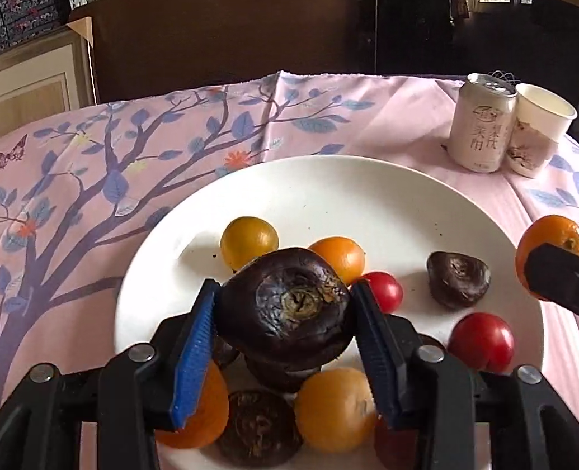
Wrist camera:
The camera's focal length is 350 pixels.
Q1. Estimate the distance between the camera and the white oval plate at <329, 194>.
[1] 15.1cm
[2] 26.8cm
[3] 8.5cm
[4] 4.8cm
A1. [2]

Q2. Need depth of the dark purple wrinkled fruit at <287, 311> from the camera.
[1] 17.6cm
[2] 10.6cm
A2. [2]

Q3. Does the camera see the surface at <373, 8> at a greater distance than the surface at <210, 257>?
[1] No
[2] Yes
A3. [2]

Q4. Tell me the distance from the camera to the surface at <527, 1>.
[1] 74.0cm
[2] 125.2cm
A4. [1]

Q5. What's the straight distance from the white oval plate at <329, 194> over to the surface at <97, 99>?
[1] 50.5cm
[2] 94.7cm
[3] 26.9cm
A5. [2]

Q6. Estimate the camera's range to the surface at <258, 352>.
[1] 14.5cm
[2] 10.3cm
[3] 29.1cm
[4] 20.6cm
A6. [2]

